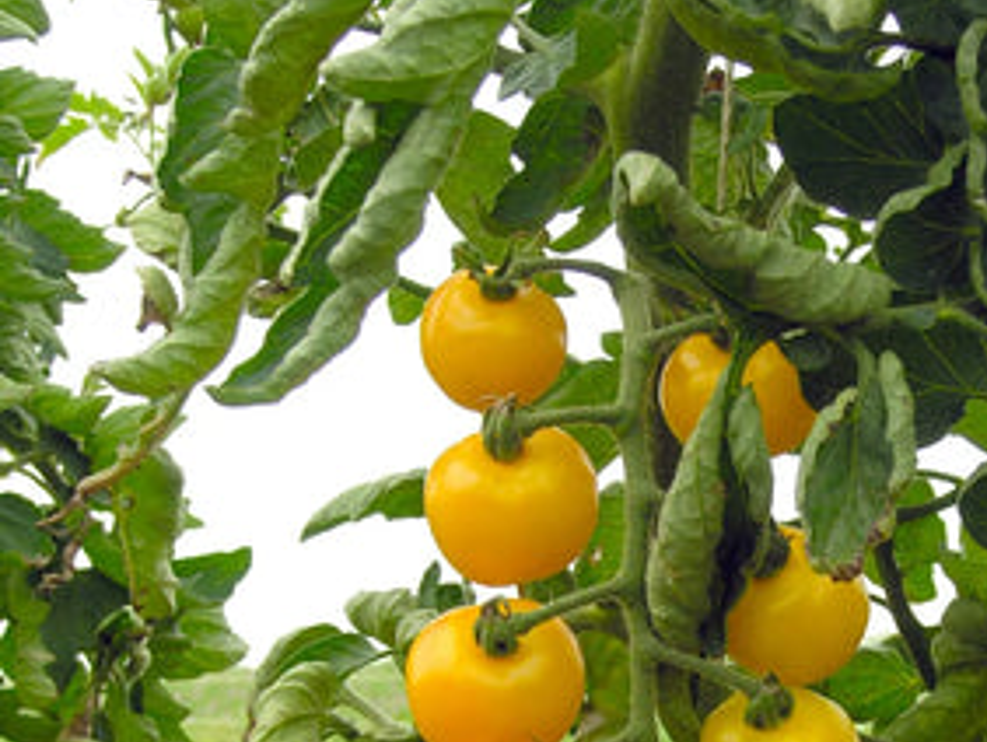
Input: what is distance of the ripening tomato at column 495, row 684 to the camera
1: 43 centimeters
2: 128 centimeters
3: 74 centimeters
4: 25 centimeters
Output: 3
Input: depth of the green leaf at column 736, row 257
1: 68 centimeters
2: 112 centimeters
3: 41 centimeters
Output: 1
